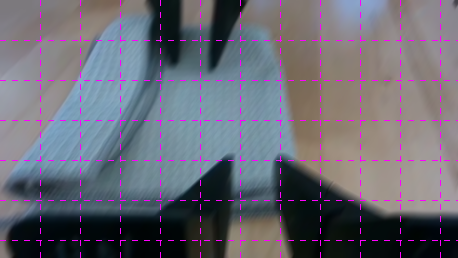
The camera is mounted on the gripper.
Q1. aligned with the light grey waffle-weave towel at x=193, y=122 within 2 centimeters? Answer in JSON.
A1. {"result": false}

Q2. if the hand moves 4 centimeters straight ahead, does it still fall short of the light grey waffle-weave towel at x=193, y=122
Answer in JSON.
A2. {"result": true}

